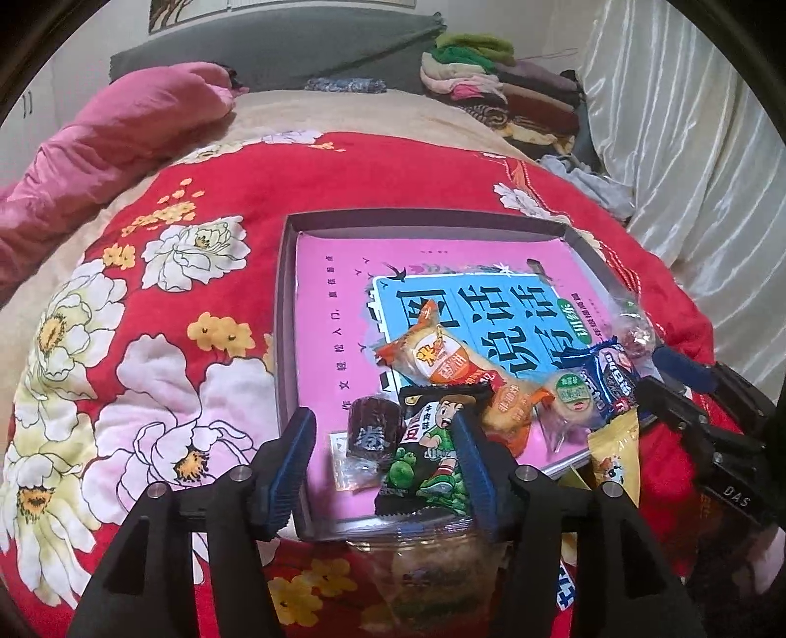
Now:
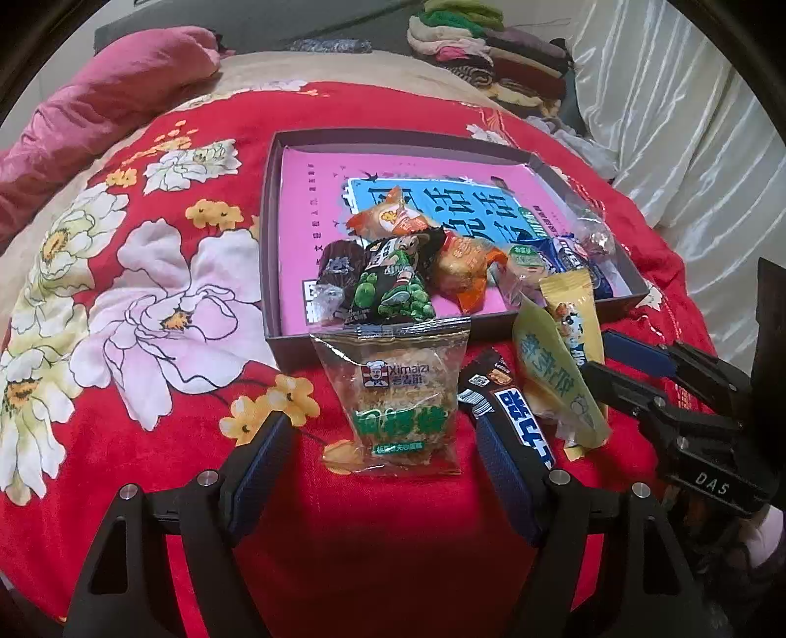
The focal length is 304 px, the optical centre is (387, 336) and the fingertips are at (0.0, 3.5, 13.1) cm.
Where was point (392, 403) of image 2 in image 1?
[431, 597]
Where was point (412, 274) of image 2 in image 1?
[456, 461]
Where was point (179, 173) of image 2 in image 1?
[179, 266]
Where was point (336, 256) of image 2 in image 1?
[368, 425]
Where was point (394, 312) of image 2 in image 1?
[434, 499]
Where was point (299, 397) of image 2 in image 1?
[335, 578]
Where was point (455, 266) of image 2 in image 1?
[499, 422]
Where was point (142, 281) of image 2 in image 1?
[147, 402]
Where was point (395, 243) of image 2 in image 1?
[436, 411]
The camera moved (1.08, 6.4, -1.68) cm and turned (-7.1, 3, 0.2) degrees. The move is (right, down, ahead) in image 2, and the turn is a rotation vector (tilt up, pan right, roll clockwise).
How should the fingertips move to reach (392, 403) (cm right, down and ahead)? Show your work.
In image 1: (431, 597)
Lens distortion: too large to triangulate
Estimated depth ~ 11.2 cm
Right of the camera = (x - centre x) * depth / focal length = (392 - 387) * 11.2 / 304 = 0.2 cm
Down from the camera = (y - centre y) * depth / focal length = (403 - 336) * 11.2 / 304 = 2.5 cm
Offset = (right, down, depth) - fingertips = (0.2, 2.5, 11.2) - (0.0, 3.5, 13.1) = (0.2, -1.0, -1.9) cm
Would closing now pinch that exact spot? maybe
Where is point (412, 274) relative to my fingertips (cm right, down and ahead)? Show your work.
In image 1: (456, 461)
Lens distortion: small
Without the rotation = (456, 461) rotated by (7.1, -3, -0.2) degrees = (437, 418)
Shift in y = 418 - 274 = 144 px
Pixels from centre = 418 - 336 = 82 px
Depth = (focal length * move down - pixels from centre * move ahead) / shift = (304 * 6.4 - 82 * (-1.68)) / 144 = (1945.6 - (-137.76)) / 144 = 2083.36 / 144 = 14.5 cm
Right of the camera = (x - centre x) * depth / focal length = (412 - 387) * 14.5 / 304 = 1.2 cm
Down from the camera = (y - centre y) * depth / focal length = (274 - 336) * 14.5 / 304 = -3.0 cm
Offset = (right, down, depth) - fingertips = (1.2, -3.0, 14.5) - (0.0, 3.5, 13.1) = (1.2, -6.5, 1.4) cm
Would closing now pinch that exact spot? no
